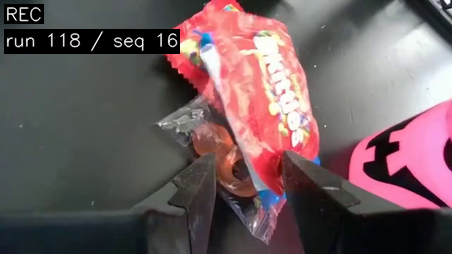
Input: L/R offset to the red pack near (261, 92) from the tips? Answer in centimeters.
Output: 0.7 cm right
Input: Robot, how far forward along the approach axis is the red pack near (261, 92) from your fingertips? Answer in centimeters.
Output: 1.2 cm
